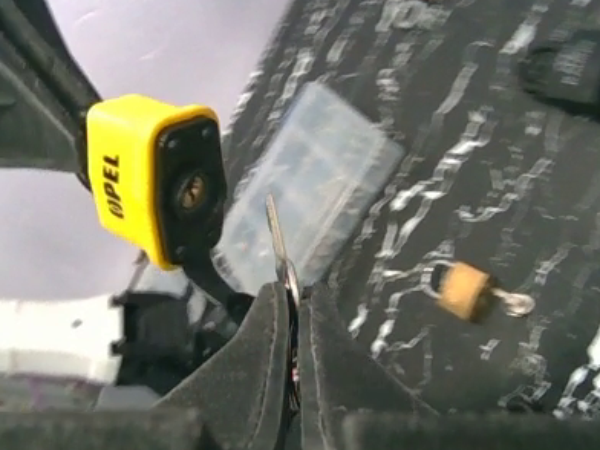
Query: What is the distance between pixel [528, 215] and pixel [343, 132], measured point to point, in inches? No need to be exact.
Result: 8 in
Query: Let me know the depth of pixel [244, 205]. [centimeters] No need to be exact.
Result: 70 cm
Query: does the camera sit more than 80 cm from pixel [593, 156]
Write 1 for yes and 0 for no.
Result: 0
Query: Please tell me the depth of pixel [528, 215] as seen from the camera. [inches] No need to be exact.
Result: 19 in
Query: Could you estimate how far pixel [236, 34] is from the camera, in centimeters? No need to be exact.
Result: 86 cm
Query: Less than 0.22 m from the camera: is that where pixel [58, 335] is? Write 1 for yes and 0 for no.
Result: 0
